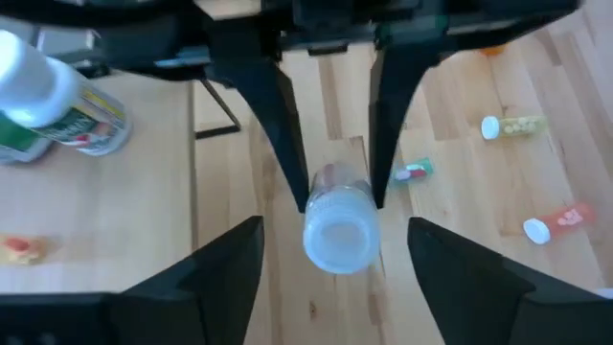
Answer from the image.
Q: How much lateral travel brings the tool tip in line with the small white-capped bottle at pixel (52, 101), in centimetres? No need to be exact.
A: 17 to the left
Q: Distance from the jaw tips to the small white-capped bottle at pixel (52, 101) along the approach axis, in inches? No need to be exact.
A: 4
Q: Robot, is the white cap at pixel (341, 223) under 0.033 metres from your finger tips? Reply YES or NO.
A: YES
